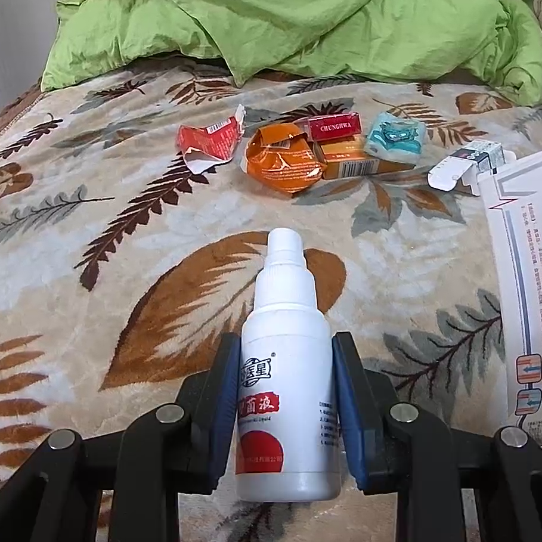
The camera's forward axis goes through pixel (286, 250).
Tell me the coordinates of the orange wrapper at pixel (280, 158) in the camera's frame of reference, where the axes are x right, y down, z forward, in cm.
Answer: (-0.6, -7.7, 31.0)
Where in 3D space is the teal packet, relative to the camera? Use the camera axes x right, y down, z forward and give the answer in cm.
Answer: (10.7, -11.0, 34.0)
